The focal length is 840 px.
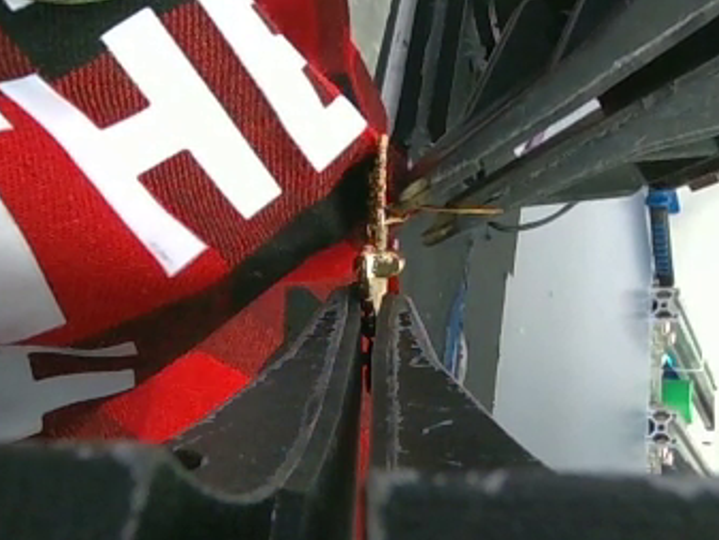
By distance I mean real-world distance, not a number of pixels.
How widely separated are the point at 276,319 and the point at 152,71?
0.132m

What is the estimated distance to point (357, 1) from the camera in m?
0.321

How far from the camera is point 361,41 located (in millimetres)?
322

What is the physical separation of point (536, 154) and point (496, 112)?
0.036 ft

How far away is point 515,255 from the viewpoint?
45.4cm

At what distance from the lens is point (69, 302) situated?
0.406 feet

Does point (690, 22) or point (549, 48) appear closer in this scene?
point (690, 22)

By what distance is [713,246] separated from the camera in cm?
111.3

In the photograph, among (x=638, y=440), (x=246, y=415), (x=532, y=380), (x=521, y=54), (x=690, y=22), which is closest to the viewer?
(x=246, y=415)

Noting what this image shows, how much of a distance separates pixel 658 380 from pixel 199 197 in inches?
29.60

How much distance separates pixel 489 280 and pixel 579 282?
17.8cm

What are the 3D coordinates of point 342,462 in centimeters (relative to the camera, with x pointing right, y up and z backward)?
(-0.2, -1.9, -8.6)

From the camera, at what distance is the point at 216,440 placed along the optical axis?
3.28 inches

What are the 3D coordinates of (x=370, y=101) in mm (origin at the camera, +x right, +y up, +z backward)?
(4, 65, -319)

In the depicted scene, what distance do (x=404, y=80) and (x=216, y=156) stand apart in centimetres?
23.4

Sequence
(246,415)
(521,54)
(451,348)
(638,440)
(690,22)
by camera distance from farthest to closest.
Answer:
1. (638,440)
2. (451,348)
3. (521,54)
4. (690,22)
5. (246,415)

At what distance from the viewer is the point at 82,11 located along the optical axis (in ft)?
0.423

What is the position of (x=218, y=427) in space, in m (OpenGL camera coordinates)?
(-0.014, -0.016, -0.088)

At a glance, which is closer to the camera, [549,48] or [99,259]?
[99,259]

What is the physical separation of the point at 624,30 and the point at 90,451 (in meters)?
0.137

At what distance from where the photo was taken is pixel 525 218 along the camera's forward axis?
47.7 centimetres

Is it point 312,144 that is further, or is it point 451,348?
point 451,348

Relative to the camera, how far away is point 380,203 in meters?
0.154
